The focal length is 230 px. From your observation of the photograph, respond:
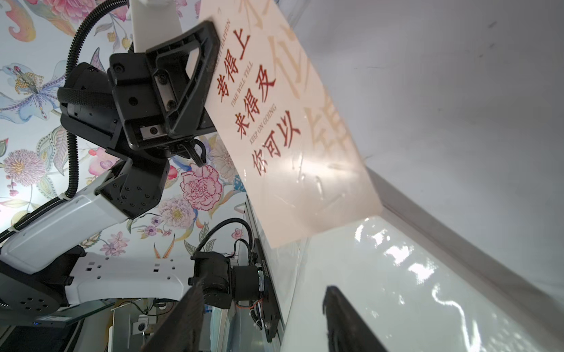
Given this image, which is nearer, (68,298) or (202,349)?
(68,298)

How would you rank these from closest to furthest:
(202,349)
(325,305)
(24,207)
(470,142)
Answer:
(325,305), (470,142), (24,207), (202,349)

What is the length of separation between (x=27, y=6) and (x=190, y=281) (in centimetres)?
67.1

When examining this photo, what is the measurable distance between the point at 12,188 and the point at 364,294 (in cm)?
91.0

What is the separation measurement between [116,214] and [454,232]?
0.329 m

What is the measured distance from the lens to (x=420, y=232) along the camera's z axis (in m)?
0.153

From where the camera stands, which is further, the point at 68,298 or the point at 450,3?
the point at 68,298

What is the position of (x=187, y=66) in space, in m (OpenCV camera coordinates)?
(-0.072, -0.077, 0.166)

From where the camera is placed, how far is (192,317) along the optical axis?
0.248ft

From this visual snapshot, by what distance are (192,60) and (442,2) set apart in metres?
0.167

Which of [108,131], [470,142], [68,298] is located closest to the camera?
[470,142]

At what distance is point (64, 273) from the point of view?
317 millimetres

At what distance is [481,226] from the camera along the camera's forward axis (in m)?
0.124

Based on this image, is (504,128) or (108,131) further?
(108,131)

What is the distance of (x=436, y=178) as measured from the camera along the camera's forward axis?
0.484 ft

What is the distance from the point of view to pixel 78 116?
0.199m

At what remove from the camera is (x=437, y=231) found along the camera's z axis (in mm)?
144

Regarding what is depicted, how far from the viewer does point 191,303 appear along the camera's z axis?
0.265ft

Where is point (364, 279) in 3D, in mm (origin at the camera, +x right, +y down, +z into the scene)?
(66, 79, 195)

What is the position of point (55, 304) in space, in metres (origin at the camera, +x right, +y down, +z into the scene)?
(-0.321, 0.171, 0.298)

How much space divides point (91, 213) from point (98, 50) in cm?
46.6

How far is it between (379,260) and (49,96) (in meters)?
0.786

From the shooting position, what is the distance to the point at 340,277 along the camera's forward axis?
227mm
